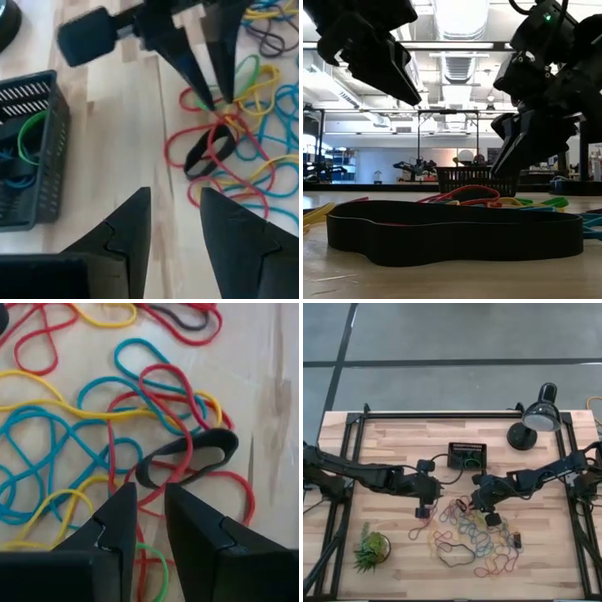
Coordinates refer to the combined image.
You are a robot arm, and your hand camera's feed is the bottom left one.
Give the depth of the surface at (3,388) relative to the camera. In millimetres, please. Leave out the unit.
164

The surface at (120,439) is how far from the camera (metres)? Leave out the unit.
0.157

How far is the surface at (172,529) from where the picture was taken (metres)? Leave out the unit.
0.097

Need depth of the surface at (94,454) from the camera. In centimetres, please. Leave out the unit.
14.6

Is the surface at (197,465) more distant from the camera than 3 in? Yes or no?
Yes.

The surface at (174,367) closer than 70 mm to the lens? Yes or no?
No.

